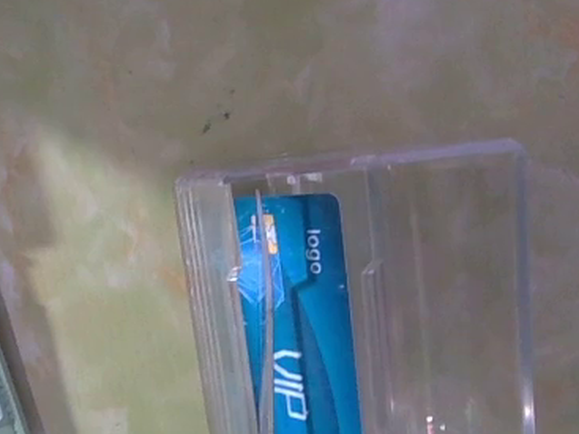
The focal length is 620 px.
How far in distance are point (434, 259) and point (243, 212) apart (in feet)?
0.224

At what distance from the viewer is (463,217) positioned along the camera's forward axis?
0.660ft

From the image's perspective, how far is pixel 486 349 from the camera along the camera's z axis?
0.678 ft

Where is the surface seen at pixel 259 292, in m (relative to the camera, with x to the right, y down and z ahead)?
(-0.009, 0.022, 0.174)

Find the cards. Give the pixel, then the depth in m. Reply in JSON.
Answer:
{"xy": [306, 362], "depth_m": 0.166}

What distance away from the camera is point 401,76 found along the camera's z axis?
19.6cm

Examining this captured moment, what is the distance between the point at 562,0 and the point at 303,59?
8.1 centimetres

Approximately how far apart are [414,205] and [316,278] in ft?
0.182

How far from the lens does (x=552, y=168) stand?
20.2 centimetres

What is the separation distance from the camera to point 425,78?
0.644 feet

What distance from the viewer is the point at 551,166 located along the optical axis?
0.661 feet

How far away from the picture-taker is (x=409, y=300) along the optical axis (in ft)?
0.666

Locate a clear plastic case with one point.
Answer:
(453,330)

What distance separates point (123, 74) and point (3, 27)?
39 mm

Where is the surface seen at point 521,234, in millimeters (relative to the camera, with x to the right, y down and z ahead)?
(75, 6, 203)

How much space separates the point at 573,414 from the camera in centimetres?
21.1
